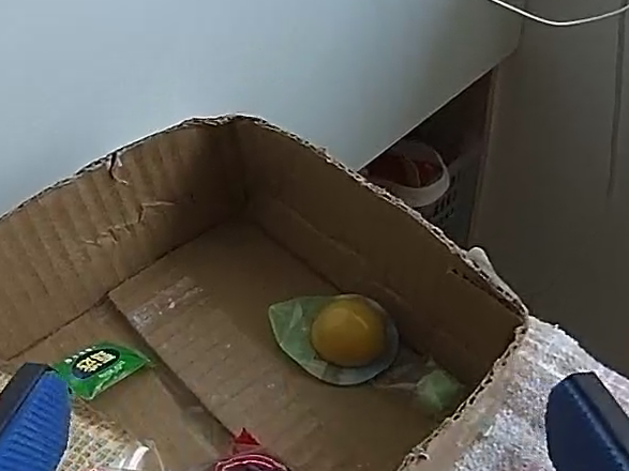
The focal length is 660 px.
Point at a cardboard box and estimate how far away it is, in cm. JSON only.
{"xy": [170, 247], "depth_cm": 30.2}
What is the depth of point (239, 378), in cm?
25.0
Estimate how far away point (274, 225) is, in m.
0.30
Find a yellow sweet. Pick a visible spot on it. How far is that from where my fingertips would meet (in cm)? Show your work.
Where the fingertips would meet: pixel (307, 378), depth ≈ 12.9 cm
Yellow sweet: pixel (349, 334), depth ≈ 24.6 cm
Forward = object depth - fingertip depth = 24.6 - 12.9 = 11.7 cm
Right of the fingertips ≈ 1.7 cm
Down from the fingertips ≈ 1.6 cm
Total distance = √(forward² + right² + down²) = √(11.7² + 1.7² + 1.6²) = 11.9 cm
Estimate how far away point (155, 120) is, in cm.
35.9
